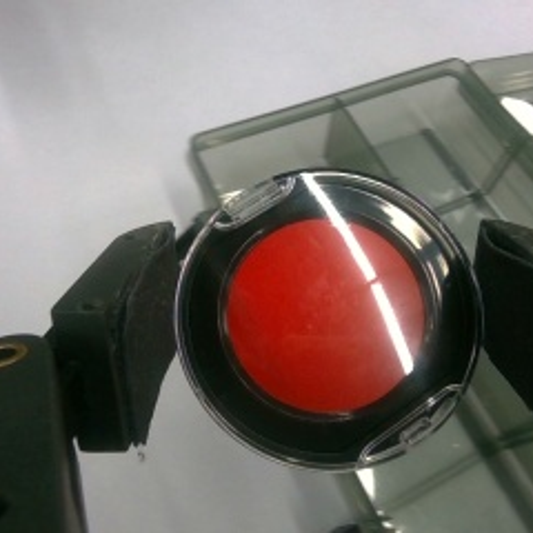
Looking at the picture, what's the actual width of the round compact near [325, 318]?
2.1 inches
